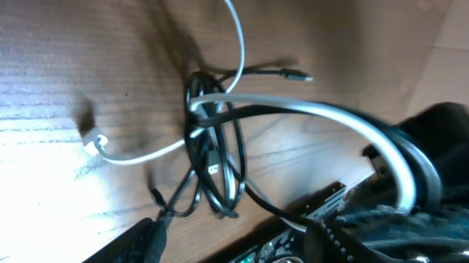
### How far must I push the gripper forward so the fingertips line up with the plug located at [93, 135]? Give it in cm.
10.0 cm

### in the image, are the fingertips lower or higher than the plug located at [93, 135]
Lower

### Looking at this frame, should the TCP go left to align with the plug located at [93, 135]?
Yes

